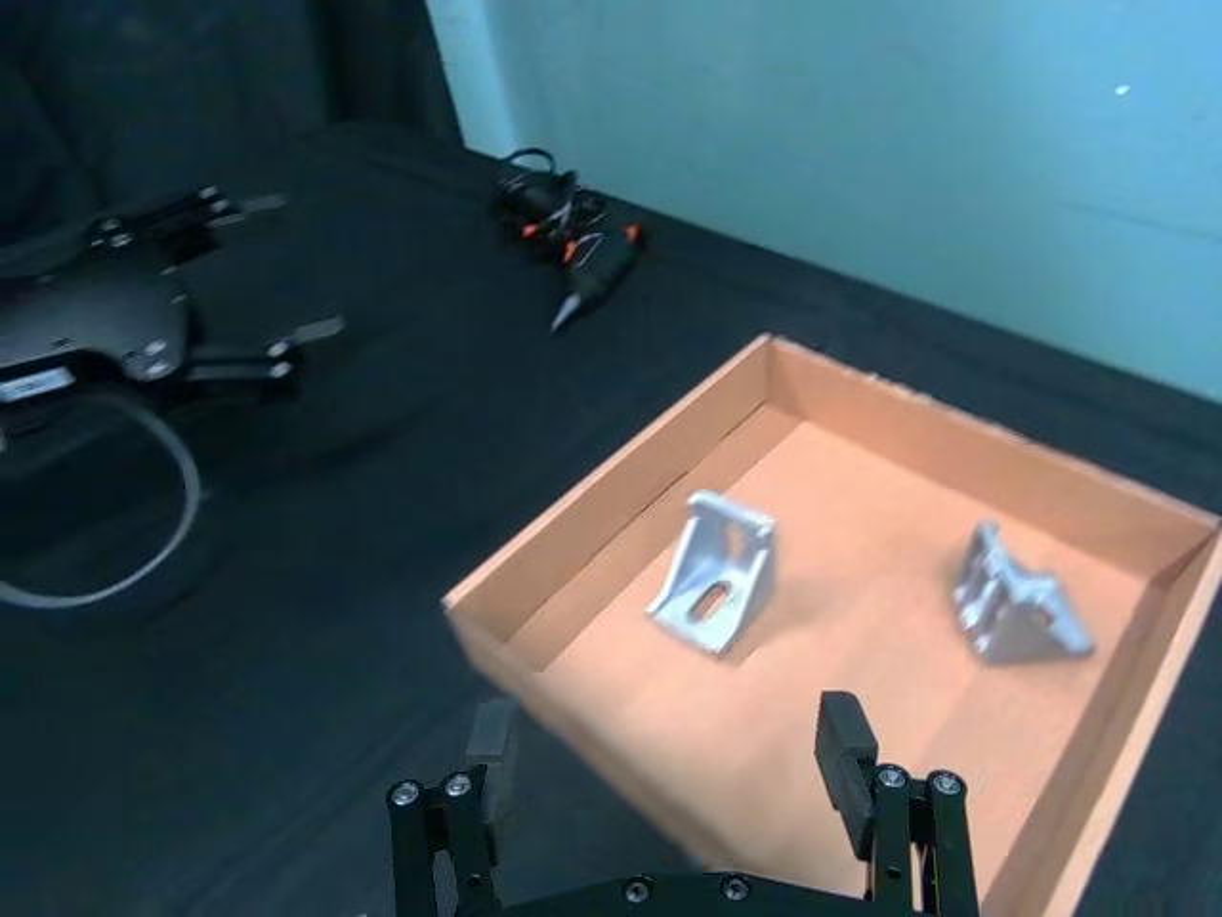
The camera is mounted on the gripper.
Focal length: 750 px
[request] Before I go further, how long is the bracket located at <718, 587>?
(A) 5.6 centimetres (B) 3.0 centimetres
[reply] A
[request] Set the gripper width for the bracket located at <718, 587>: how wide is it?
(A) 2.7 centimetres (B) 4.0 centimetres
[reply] B
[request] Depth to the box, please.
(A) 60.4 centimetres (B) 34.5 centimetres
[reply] B
